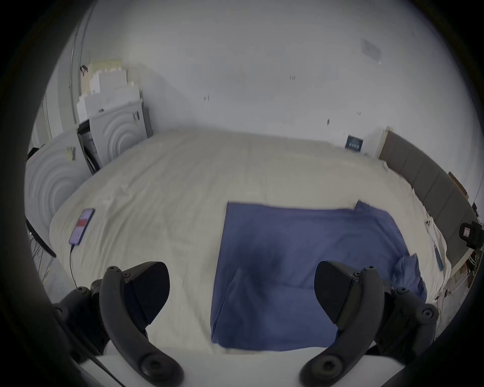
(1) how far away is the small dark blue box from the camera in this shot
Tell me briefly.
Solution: 37.7 inches, roughly.
